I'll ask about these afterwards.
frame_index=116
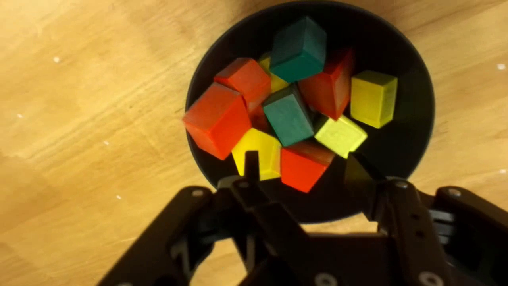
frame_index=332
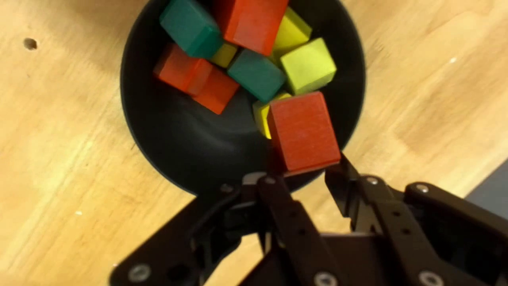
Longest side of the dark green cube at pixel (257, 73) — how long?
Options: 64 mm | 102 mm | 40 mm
40 mm
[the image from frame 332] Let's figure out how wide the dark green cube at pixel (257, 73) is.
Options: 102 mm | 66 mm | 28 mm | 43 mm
28 mm
